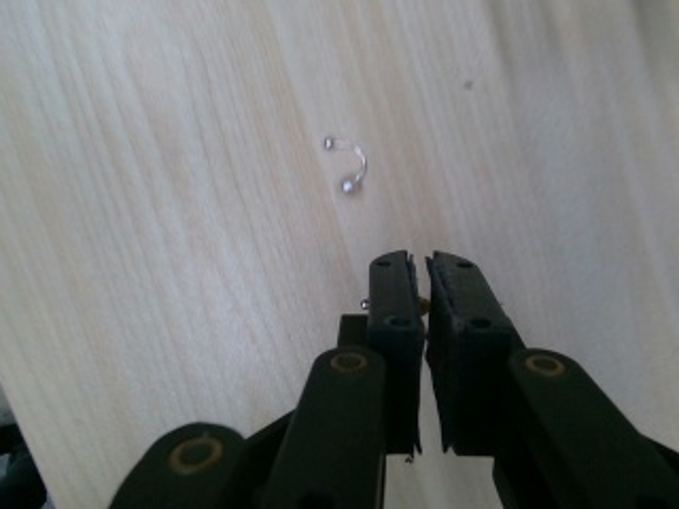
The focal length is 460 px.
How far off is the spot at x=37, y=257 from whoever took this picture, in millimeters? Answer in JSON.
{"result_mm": 132}
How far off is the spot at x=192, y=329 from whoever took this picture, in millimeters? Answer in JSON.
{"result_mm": 134}
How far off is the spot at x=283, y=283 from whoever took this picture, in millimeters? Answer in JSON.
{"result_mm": 130}
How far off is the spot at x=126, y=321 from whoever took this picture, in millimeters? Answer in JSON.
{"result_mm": 134}
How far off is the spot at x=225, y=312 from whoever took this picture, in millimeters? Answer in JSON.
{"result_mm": 132}
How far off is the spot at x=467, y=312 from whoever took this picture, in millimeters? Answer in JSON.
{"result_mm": 75}
